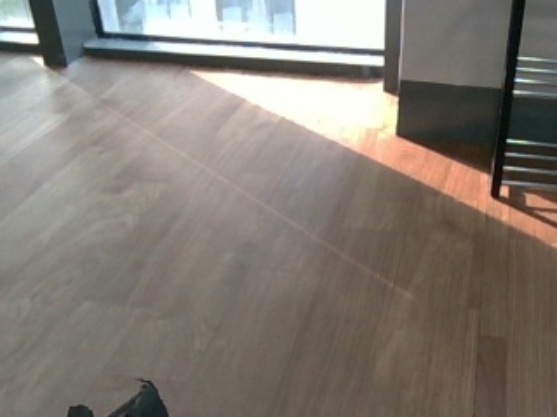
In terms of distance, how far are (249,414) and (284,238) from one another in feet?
1.165

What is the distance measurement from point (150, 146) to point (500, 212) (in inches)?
26.64

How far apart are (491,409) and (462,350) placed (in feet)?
0.326

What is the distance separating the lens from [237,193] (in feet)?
3.943

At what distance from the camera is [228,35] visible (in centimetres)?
189.9

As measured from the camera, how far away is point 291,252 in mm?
1026

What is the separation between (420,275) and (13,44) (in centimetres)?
140.3

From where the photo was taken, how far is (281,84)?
1.649m

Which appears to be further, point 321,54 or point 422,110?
point 321,54

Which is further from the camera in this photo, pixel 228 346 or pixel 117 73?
pixel 117 73

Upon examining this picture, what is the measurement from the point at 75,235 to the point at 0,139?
0.444 m

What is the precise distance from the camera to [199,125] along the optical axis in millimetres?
1467

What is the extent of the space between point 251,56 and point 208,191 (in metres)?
0.632

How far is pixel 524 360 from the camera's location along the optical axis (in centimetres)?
79.1

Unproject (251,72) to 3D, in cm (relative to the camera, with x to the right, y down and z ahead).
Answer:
(-6.0, -32.8, 174.3)

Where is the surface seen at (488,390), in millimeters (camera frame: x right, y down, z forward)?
(238, 207, 756)

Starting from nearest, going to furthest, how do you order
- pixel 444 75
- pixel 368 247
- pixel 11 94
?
pixel 368 247, pixel 444 75, pixel 11 94

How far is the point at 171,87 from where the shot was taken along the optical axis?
1668 mm

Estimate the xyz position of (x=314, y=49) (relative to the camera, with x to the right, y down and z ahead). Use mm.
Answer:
(93, -396, 1780)

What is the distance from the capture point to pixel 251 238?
1068mm

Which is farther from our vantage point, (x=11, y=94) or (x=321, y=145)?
(x=11, y=94)

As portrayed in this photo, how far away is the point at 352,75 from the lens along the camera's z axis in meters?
1.674

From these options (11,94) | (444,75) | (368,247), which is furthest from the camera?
(11,94)
